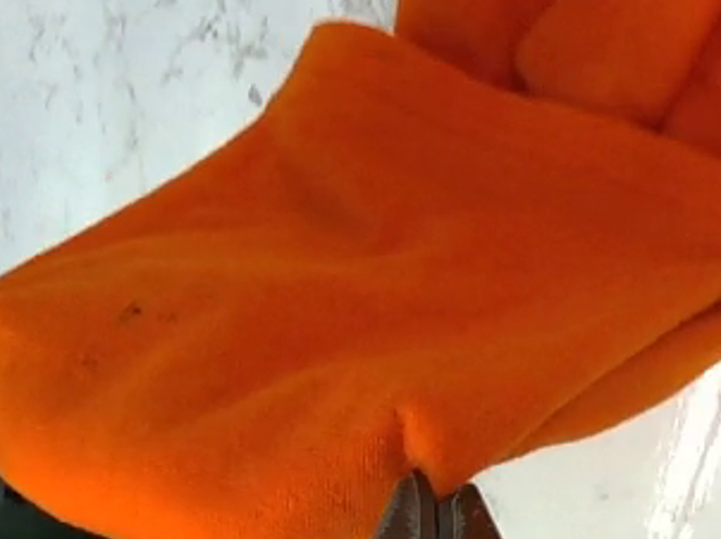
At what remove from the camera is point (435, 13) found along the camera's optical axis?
1.036 feet

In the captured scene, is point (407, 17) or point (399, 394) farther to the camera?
point (407, 17)

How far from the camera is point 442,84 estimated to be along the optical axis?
0.946ft

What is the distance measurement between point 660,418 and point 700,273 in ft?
0.28

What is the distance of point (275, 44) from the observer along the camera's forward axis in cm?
41.6

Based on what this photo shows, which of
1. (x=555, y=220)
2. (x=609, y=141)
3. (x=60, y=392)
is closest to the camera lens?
(x=60, y=392)

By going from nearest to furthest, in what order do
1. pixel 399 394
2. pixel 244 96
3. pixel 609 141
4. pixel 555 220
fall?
1. pixel 399 394
2. pixel 555 220
3. pixel 609 141
4. pixel 244 96

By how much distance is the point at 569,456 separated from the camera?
328 millimetres

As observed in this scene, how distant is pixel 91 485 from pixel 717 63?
0.673 ft

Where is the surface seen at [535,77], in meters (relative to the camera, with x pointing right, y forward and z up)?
(0.057, 0.303, 0.061)

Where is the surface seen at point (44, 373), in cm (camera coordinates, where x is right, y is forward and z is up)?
(-6.5, 19.9, -2.2)

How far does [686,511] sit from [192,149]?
0.28m

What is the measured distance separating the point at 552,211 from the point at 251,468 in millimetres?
125

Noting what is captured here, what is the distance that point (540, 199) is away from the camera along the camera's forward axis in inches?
10.10

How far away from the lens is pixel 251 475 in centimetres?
16.2

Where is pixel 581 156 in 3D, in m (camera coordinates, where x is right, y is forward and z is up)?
(0.064, 0.268, 0.032)

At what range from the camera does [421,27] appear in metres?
0.32

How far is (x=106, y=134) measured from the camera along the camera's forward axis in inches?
20.11

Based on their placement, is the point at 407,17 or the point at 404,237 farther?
the point at 407,17

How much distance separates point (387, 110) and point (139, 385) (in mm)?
132

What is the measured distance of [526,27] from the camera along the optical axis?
1.011 feet

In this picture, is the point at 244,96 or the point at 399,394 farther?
the point at 244,96
